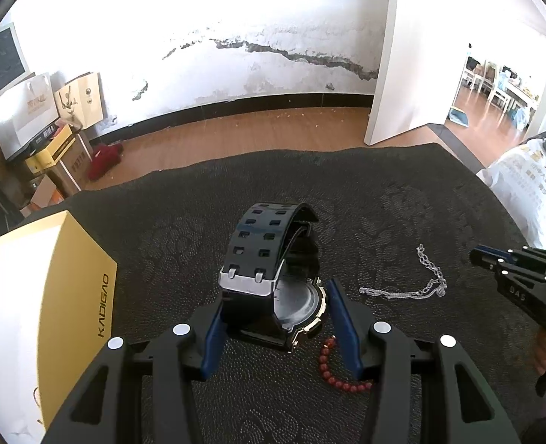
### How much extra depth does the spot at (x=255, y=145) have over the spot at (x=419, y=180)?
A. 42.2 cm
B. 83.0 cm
B

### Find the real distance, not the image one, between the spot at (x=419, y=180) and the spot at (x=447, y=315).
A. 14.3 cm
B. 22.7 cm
B

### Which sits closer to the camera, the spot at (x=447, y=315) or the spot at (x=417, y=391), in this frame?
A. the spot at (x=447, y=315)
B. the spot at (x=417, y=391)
B

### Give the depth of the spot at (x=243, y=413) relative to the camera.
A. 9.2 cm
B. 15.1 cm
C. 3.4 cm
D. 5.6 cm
B

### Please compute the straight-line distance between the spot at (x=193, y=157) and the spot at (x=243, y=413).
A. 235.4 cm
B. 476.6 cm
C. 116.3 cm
C

